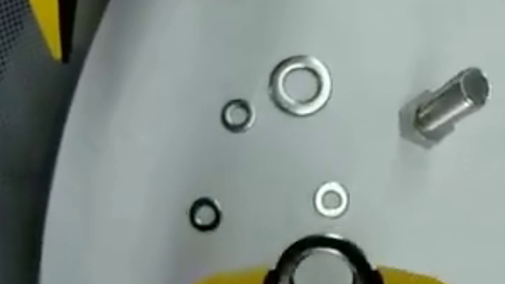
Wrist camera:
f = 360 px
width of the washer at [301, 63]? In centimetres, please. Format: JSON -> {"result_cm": 3.4}
